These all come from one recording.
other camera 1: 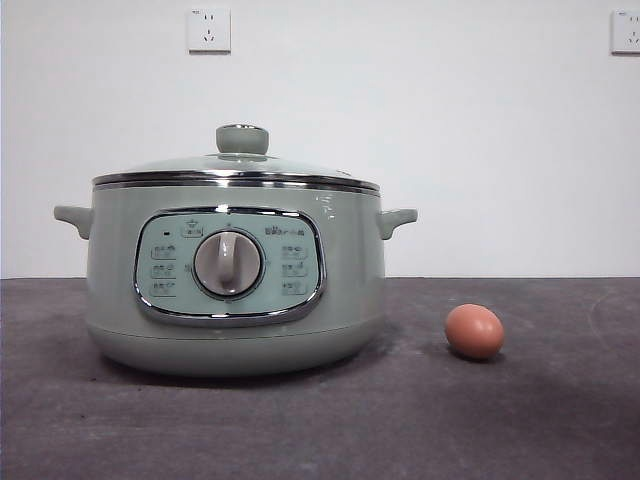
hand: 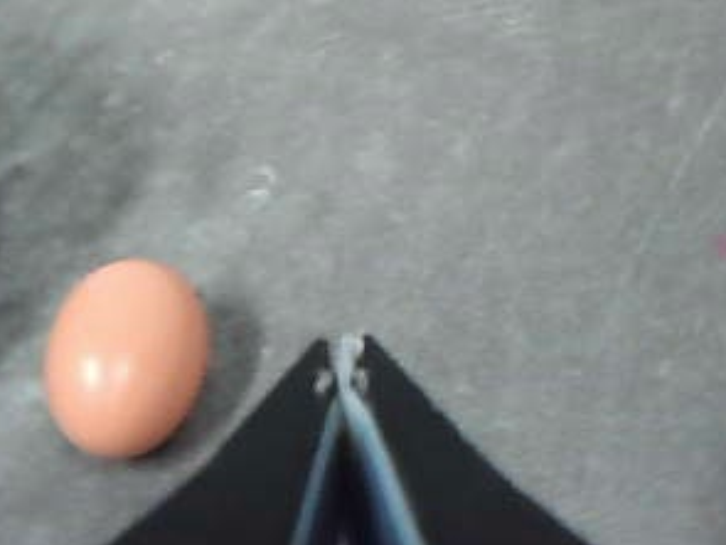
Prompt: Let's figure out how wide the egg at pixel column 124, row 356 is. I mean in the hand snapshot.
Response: 43 millimetres

